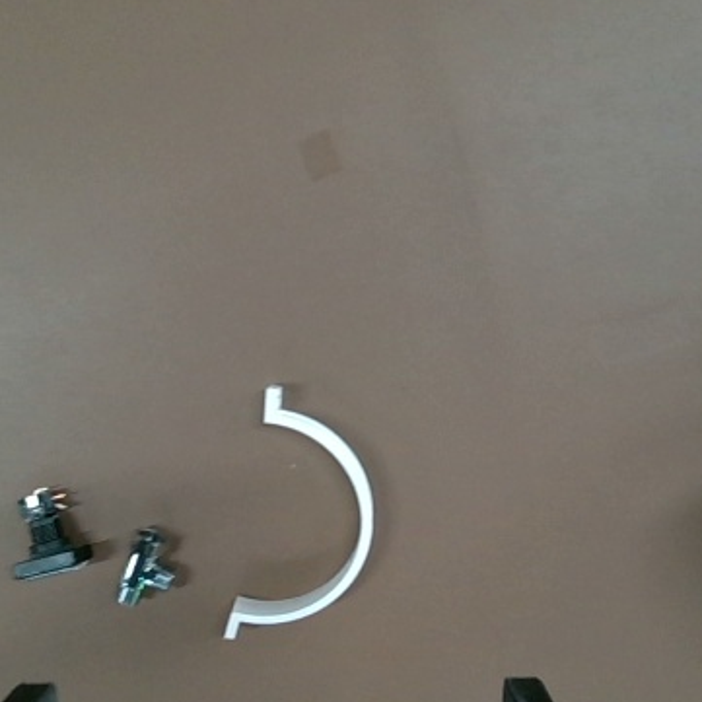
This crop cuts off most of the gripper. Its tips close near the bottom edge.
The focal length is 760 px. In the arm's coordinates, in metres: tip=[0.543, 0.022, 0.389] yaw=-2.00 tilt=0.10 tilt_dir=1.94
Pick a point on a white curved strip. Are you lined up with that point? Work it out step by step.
White curved strip: at (245, 609)
Going straight down, the gripper lands at: (356, 413)
Offset right in the picture ≈ -0.084 m
Offset up in the picture ≈ -0.145 m
Picture right, in the arm's axes = (cos(yaw), sin(yaw)) = (cos(-2.00), sin(-2.00)) = (-0.416, -0.909)
Picture up, in the arm's axes = (-sin(yaw), cos(yaw)) = (0.909, -0.416)
Move = offset right × picture right + offset up × picture up = -0.084 × (-0.416, -0.909) + (-0.145) × (0.909, -0.416) = (-0.097, 0.137) m
Target = tip + move = (0.543, 0.022) + (-0.097, 0.137) = (0.446, 0.159) m
Distance to move = √((-0.097)² + 0.137²) = 0.168 m
Lined up (within 0.02 m)? 0.168 ≥ 0.02, so no
